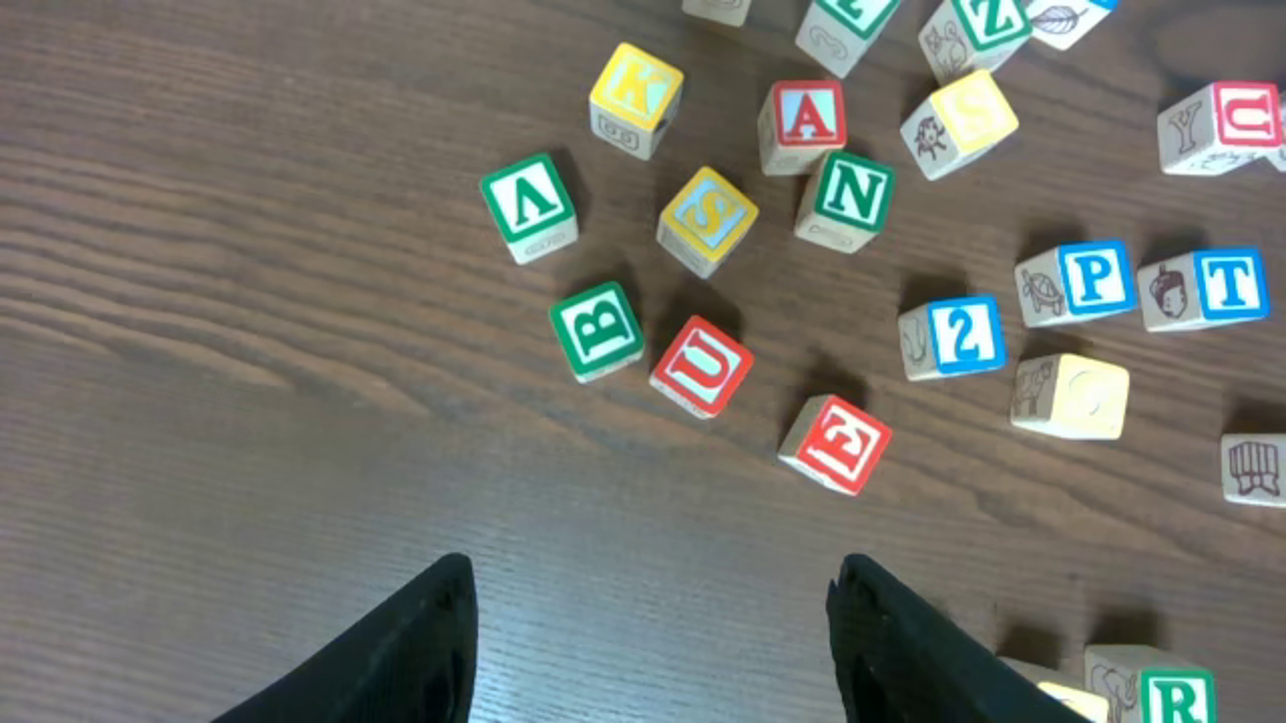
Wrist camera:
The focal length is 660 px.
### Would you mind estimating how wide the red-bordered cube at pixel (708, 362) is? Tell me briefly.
About 3.0 cm, judging by the image.

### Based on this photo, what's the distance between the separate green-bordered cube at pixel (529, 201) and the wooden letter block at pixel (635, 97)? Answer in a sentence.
The distance is about 6.2 cm.

